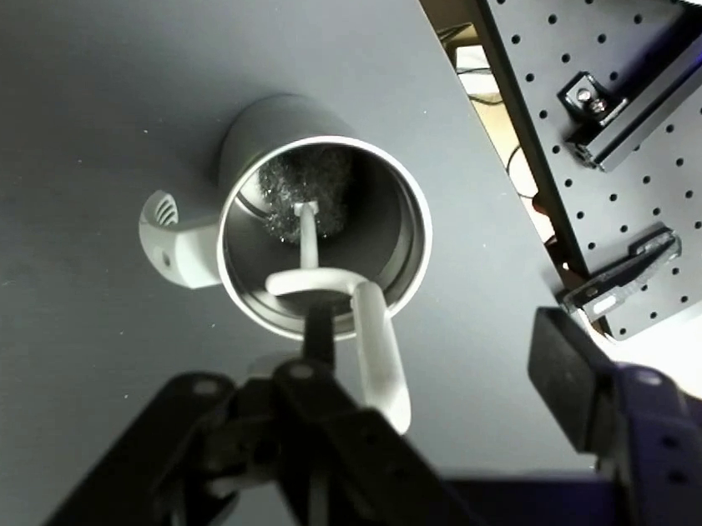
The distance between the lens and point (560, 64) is 47 cm.
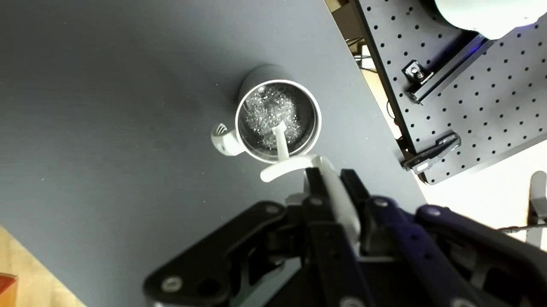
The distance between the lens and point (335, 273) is 8 cm.
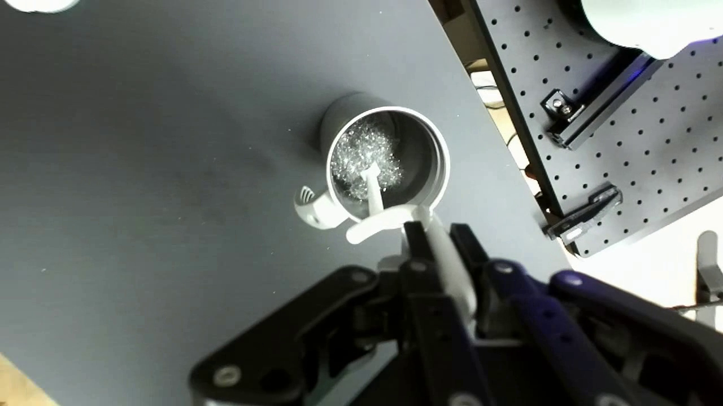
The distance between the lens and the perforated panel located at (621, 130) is 53 cm.
